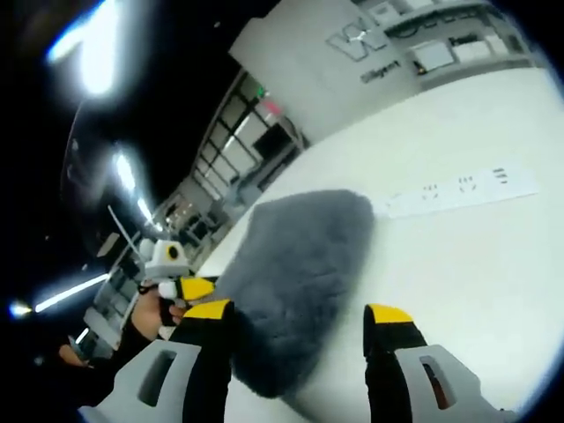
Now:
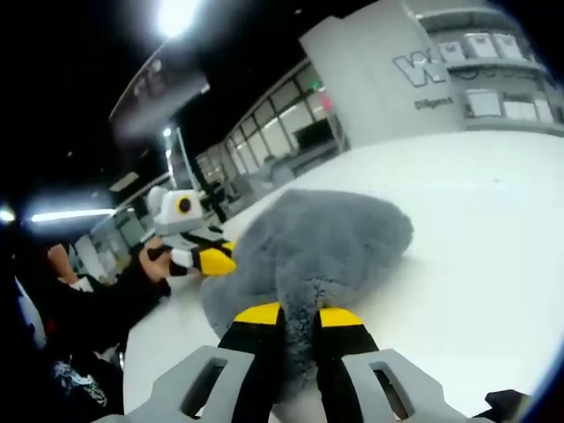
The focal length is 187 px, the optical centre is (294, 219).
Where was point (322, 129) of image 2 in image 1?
[278, 133]
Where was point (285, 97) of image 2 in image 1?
[234, 113]
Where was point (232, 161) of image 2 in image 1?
[204, 191]
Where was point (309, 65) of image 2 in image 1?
[247, 75]
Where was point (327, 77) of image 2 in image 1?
[267, 82]
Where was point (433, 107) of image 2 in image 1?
[381, 75]
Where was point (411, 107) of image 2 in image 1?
[359, 83]
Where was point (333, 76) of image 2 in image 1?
[273, 78]
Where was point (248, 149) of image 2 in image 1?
[216, 174]
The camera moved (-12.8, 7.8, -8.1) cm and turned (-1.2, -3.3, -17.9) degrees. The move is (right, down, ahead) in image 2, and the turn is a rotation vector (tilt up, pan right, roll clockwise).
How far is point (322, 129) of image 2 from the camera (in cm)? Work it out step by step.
Same point in image 1: (278, 133)
Lens distortion: too large to triangulate
Depth ≈ 316.9 cm
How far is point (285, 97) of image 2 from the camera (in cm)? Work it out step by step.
Same point in image 1: (234, 113)
Lens distortion: too large to triangulate
Depth ≈ 350.3 cm
